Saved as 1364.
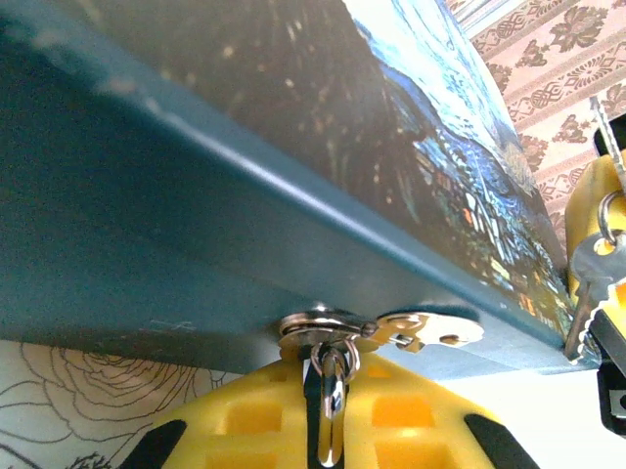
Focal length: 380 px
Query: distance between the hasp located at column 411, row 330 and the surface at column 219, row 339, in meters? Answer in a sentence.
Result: The distance of the hasp located at column 411, row 330 from the surface at column 219, row 339 is about 0.037 m.
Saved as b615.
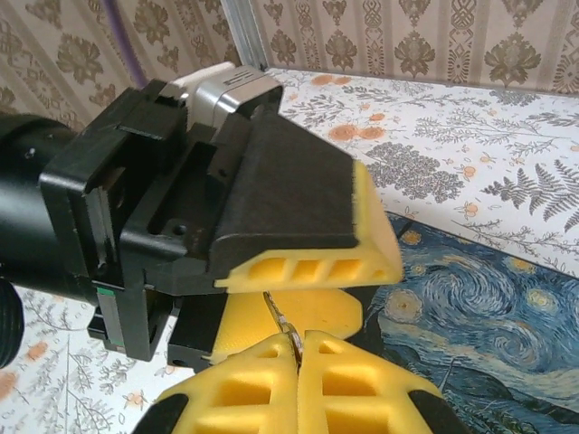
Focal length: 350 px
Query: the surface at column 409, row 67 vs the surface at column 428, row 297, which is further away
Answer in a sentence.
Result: Between the surface at column 409, row 67 and the surface at column 428, row 297, the greater distance from the camera belongs to the surface at column 409, row 67.
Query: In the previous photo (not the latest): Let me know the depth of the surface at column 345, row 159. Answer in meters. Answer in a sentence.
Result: The surface at column 345, row 159 sits 0.040 m from the camera.
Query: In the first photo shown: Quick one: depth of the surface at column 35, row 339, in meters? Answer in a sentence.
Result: The distance from the camera to the surface at column 35, row 339 is 0.070 m.
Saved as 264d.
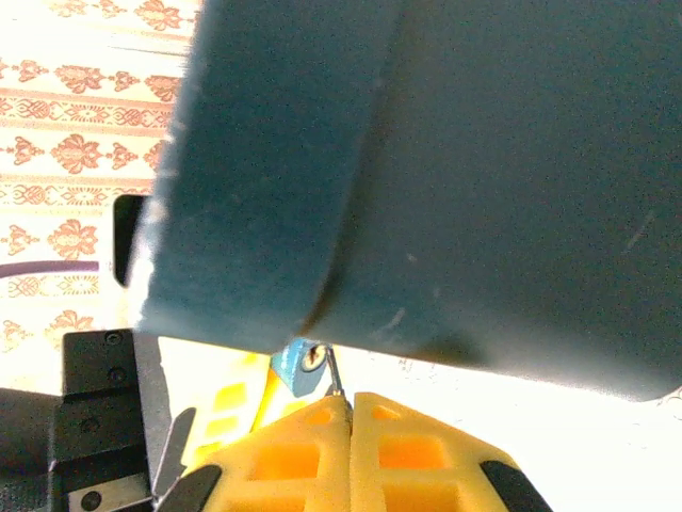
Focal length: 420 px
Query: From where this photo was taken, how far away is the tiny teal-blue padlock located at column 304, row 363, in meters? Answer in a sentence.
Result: Measured from the camera, the tiny teal-blue padlock located at column 304, row 363 is 0.107 m away.
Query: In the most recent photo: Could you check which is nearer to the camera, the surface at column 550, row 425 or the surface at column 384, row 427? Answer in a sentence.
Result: From the camera's viewpoint, the closer of the surface at column 550, row 425 and the surface at column 384, row 427 is the surface at column 384, row 427.
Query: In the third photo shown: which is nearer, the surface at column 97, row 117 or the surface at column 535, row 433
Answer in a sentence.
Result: Between the surface at column 97, row 117 and the surface at column 535, row 433, the one closer to the camera is the surface at column 535, row 433.
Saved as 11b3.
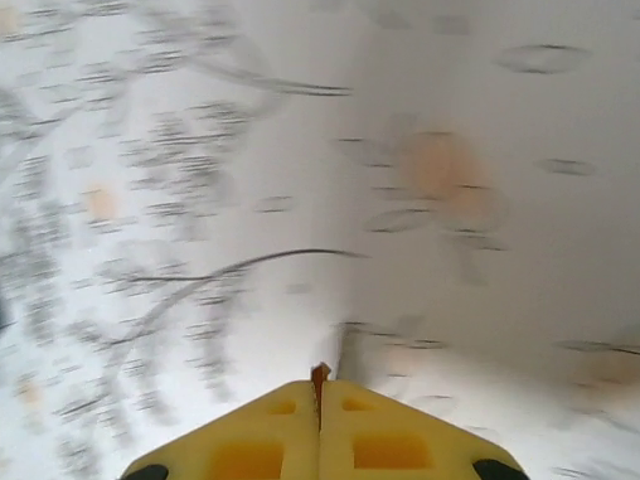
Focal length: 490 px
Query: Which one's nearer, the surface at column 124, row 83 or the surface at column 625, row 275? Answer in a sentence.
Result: Between the surface at column 124, row 83 and the surface at column 625, row 275, the one that comes first in depth is the surface at column 625, row 275.
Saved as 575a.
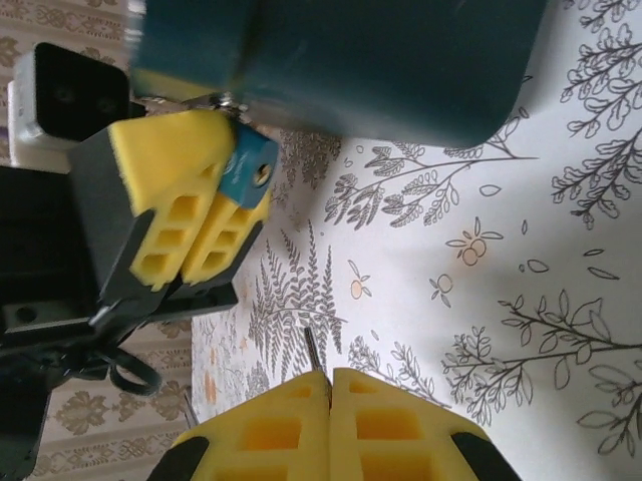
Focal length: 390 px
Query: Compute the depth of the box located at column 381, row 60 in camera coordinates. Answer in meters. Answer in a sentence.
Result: The range from the camera to the box located at column 381, row 60 is 0.073 m.
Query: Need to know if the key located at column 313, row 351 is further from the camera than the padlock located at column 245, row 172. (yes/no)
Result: Yes
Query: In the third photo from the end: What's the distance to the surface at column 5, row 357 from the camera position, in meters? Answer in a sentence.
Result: The surface at column 5, row 357 sits 0.589 m from the camera.
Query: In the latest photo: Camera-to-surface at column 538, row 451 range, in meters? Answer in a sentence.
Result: The photo places the surface at column 538, row 451 at a depth of 0.089 m.
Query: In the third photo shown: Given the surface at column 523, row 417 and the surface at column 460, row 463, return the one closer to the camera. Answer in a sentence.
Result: Depth-wise, of the surface at column 523, row 417 and the surface at column 460, row 463, the nearer is the surface at column 460, row 463.
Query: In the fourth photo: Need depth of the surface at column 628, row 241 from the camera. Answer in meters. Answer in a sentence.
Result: From the look of it, the surface at column 628, row 241 is 0.079 m from the camera.
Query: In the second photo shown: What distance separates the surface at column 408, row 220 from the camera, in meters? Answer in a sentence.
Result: Looking through the camera, the surface at column 408, row 220 is about 0.266 m away.
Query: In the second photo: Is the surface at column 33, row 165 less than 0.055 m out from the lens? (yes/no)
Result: No
